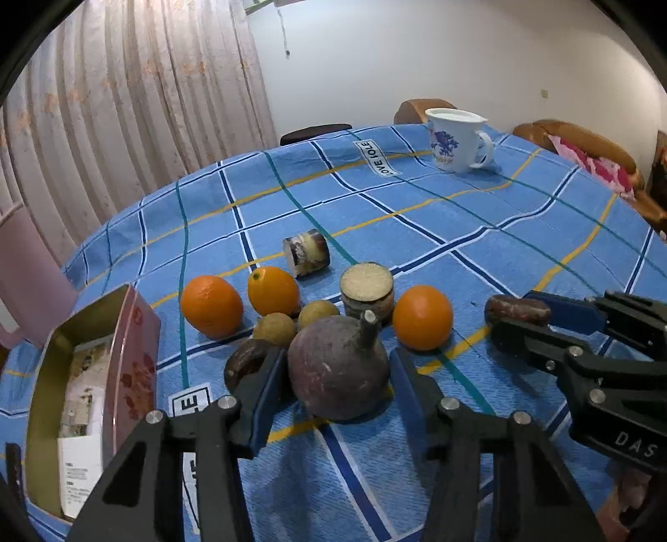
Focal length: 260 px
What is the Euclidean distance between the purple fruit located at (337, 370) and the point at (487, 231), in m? 0.208
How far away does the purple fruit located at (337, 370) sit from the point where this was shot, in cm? 9.9
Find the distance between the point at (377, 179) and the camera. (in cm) 34.7
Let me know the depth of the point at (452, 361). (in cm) 13.4
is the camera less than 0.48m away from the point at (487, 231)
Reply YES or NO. YES
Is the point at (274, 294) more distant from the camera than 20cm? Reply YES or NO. NO
